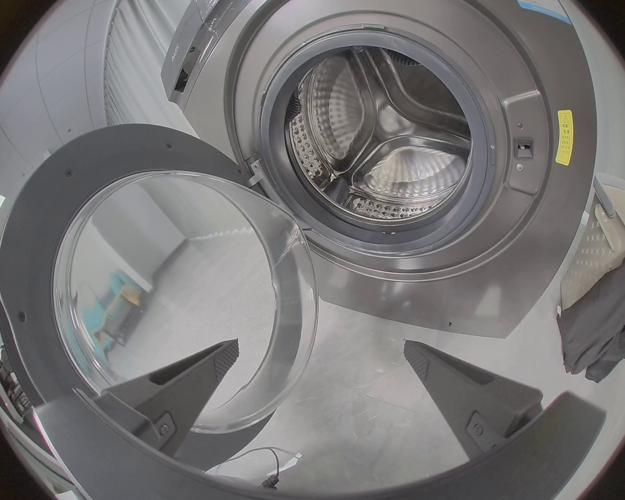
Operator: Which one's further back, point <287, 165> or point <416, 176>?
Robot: Point <416, 176>
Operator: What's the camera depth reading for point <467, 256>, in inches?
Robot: Approx. 8.4 in
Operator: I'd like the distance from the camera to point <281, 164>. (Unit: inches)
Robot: Approx. 11.6 in
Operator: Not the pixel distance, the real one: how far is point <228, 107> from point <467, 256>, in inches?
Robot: Approx. 17.4 in
